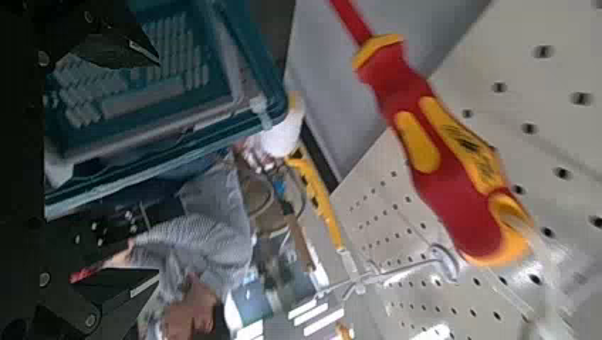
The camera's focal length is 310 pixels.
how much behind the point at (585, 131) is the point at (328, 153)
a: 39 cm b: 24 cm
=> a: 39 cm
What's the distance to the point at (395, 286) from the camera position?
a: 74 cm b: 22 cm c: 40 cm
=> c: 40 cm
From the camera's point of view, is the point at (206, 272) or the point at (445, 176) farther away?
a: the point at (445, 176) b: the point at (206, 272)
=> b: the point at (206, 272)
